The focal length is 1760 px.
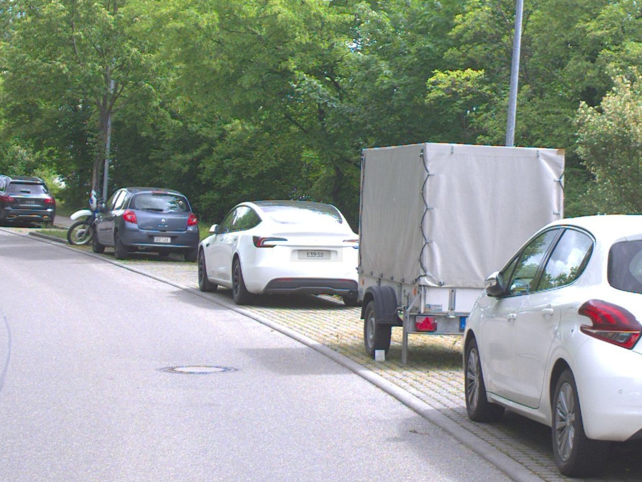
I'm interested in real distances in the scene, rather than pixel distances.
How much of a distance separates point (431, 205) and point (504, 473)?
5.97 meters

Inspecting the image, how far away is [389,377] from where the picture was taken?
606 inches

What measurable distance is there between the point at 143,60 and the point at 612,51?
18.3 metres

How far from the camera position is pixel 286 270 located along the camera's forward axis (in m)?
23.7

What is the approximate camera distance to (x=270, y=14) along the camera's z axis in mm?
42385

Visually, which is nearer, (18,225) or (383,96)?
(383,96)

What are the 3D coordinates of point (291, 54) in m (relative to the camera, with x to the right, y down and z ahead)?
(-0.61, -3.86, 36.56)

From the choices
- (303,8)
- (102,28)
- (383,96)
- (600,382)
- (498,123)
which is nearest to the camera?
(600,382)

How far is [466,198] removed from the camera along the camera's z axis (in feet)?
51.8

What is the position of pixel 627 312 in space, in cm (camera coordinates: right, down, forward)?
(165, 38, 948)

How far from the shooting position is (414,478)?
10224 millimetres

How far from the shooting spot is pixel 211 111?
4305 centimetres

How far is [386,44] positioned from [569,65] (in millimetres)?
6108

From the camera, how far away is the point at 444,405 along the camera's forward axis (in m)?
13.5

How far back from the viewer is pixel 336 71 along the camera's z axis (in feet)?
120

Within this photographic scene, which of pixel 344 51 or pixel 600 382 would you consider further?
pixel 344 51

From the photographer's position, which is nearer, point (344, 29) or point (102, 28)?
point (344, 29)

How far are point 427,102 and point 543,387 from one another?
21.8m

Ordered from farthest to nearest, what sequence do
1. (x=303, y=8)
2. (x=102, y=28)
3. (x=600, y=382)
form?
1. (x=102, y=28)
2. (x=303, y=8)
3. (x=600, y=382)

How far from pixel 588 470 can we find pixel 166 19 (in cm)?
2989

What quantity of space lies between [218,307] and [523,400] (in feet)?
44.5

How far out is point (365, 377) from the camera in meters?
15.6

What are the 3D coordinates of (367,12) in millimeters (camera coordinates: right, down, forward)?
(931, -4558, 35348)
